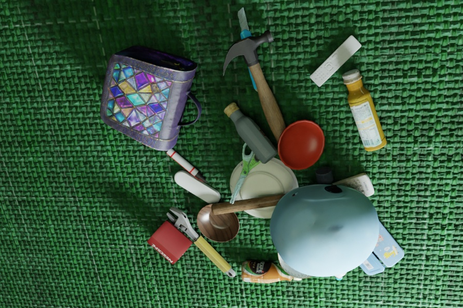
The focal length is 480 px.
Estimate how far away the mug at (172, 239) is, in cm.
134.0
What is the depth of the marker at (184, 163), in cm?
125.4
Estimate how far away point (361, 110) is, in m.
1.06
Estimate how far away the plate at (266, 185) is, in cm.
123.4
